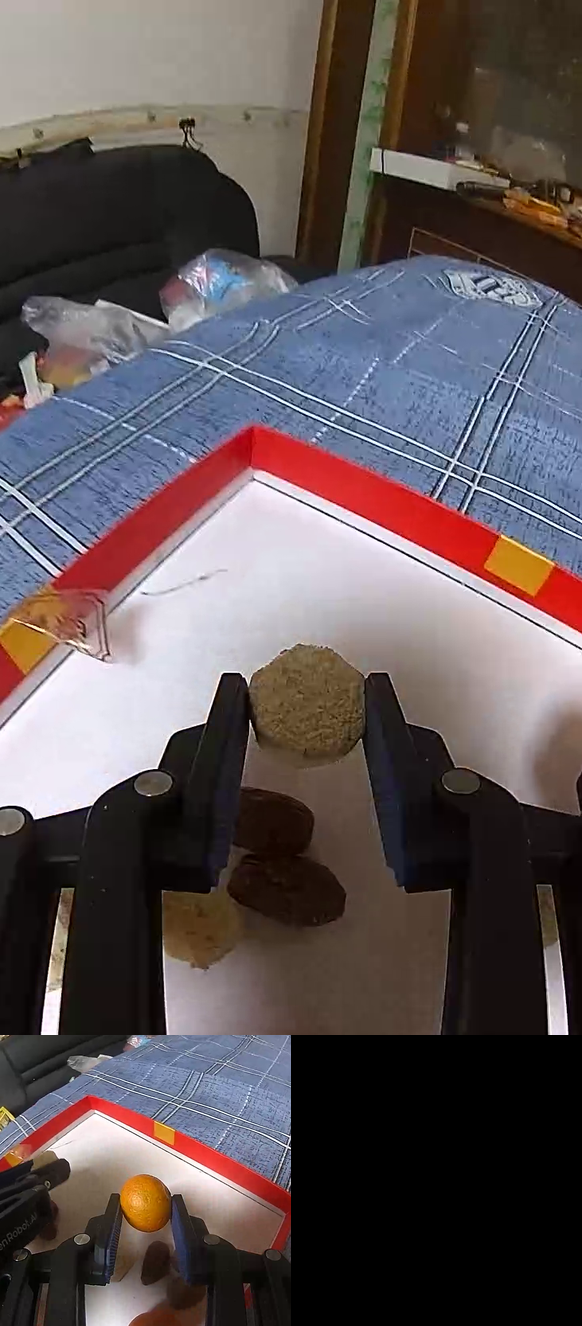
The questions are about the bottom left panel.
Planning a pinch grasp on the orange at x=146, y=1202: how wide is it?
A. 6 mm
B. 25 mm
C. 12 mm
B
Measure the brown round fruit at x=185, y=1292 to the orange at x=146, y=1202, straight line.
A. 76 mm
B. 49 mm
A
